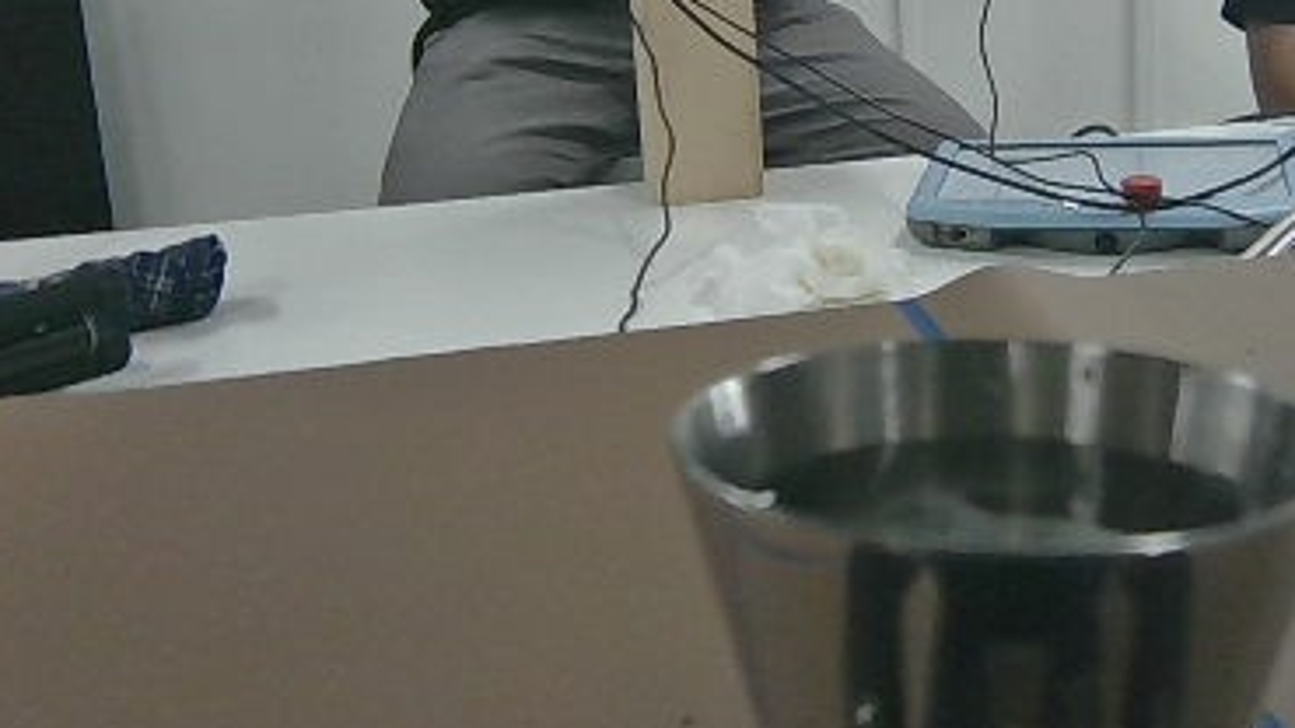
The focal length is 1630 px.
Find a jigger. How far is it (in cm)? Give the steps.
Position in the image: (1002, 642)
Edge pixels: (736, 656), (1279, 656)
Size in pixels = 1279 - 736 = 543 px
Actual size ~ 4.8 cm
Distance from the camera = focal length * actual size / size in pixels = 1630 * 4.8 / 543 = 14.4 cm
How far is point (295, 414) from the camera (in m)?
0.66
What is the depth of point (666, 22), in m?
1.32
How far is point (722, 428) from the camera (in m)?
0.16
